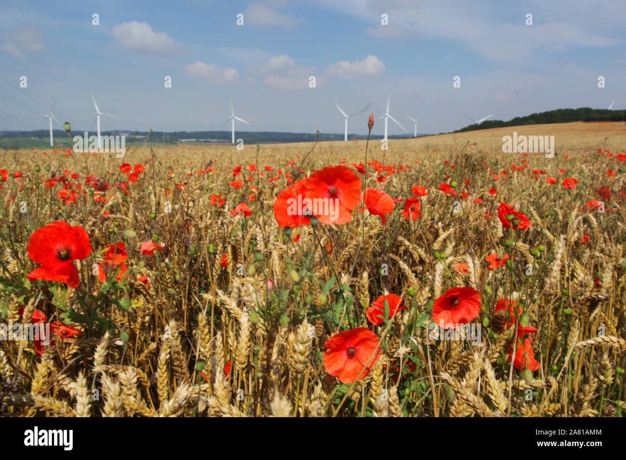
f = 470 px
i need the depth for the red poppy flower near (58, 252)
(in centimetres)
The camera is 59.7 centimetres from the red poppy flower near (58, 252).
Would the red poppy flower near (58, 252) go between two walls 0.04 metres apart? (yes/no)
No.
